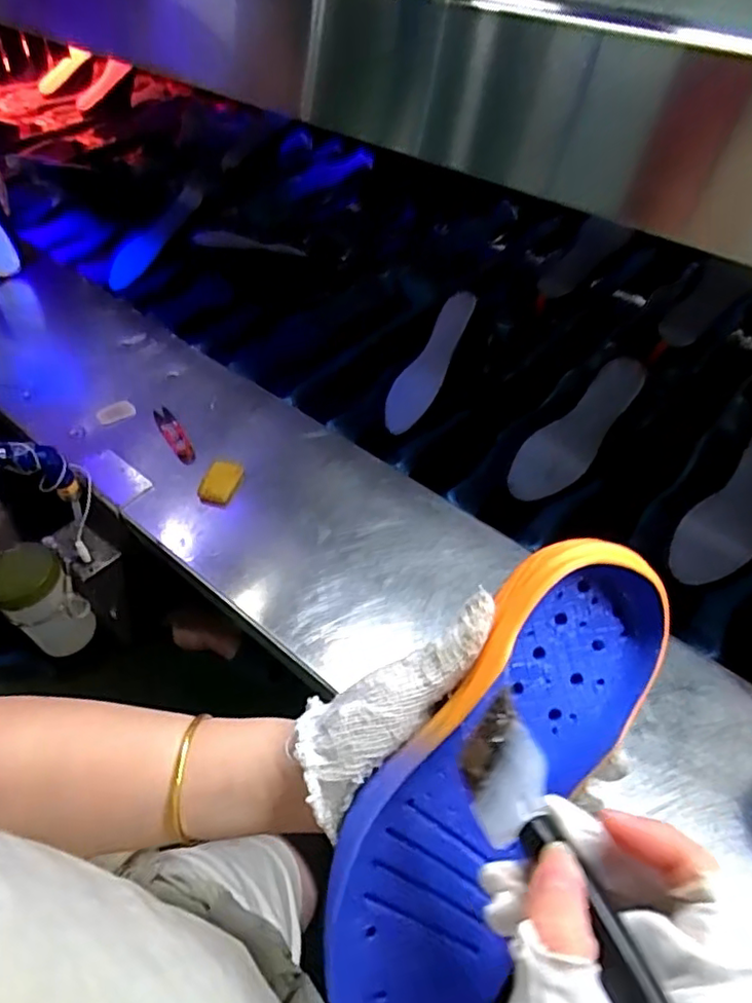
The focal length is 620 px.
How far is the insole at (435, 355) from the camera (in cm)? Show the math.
Opposite edges: (475, 297), (388, 430)
True span parallel to the image plane ≈ 21.5 cm
Span in pixels = √((475 - 388)² + (430 - 297)²) = 159 px
Depth = focal length × true span / span in pixels = 620 × 21.5 / 159 = 83.8 cm
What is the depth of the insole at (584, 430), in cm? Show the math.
Opposite edges: (512, 497), (646, 370)
True span parallel to the image plane ≈ 22.2 cm
Span in pixels = √((646 - 512)² + (497 - 370)²) = 185 px
Depth = focal length × true span / span in pixels = 620 × 22.2 / 185 = 74.4 cm
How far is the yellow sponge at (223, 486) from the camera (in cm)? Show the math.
Opposite edges: (232, 461), (207, 504)
True span parallel to the image plane ≈ 5.3 cm
Span in pixels = √((232 - 207)² + (504 - 461)²) = 50 px
Depth = focal length × true span / span in pixels = 620 × 5.3 / 50 = 65.7 cm
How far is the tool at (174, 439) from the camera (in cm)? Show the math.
Opposite edges: (159, 409), (191, 463)
True span parallel to the image plane ≈ 7.4 cm
Span in pixels = √((191 - 159)² + (463 - 409)²) = 63 px
Depth = focal length × true span / span in pixels = 620 × 7.4 / 63 = 72.8 cm
